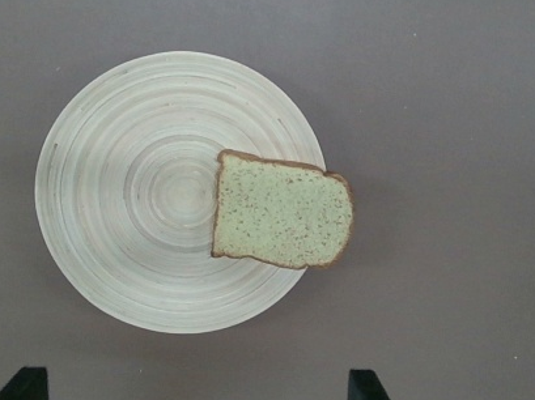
| side shift to align with the plate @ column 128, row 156 | 99 millimeters left |
| Own-frame vertical TCP shift toward the plate | Up |
| L/R of the bread @ column 285, row 213 w.r.t. gripper | Right |
| the bread @ column 285, row 213 offset from the jaw tips along pointing direction | 355 millimeters |
